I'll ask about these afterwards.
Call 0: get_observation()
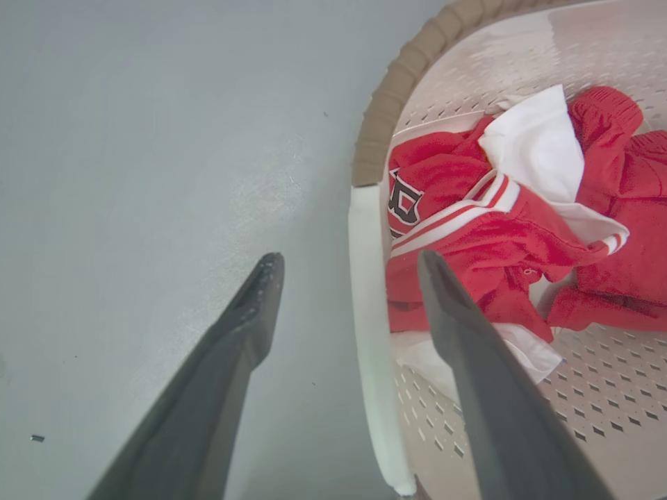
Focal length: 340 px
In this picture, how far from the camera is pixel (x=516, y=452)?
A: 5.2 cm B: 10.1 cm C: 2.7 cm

A

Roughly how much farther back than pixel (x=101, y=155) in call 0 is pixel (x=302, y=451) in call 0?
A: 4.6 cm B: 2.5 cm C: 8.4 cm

A

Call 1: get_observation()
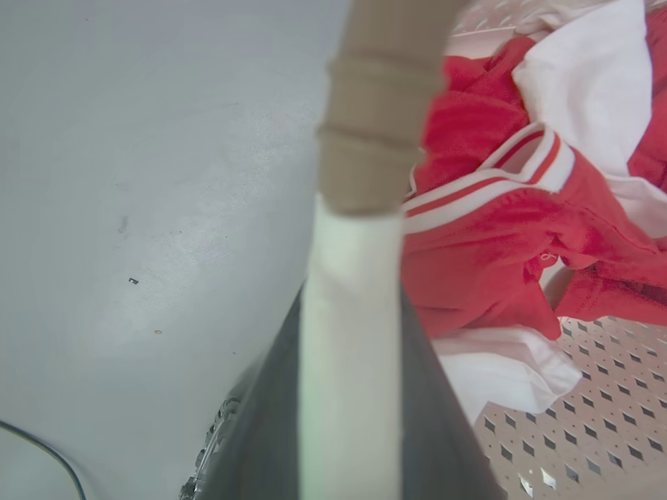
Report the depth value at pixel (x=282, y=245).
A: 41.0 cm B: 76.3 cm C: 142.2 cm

A

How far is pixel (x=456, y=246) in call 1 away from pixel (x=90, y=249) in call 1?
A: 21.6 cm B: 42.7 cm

B

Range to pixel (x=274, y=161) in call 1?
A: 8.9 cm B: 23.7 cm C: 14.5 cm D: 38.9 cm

D

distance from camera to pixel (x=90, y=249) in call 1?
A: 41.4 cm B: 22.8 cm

A

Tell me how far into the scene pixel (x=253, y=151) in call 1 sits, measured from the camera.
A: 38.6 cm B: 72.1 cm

A

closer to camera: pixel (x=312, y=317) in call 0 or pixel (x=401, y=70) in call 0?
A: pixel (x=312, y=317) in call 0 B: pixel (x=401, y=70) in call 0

B

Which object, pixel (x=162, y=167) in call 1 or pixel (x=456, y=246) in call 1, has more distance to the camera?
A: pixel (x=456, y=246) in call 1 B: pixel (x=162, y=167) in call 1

B

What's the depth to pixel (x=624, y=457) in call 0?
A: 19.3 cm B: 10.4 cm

A

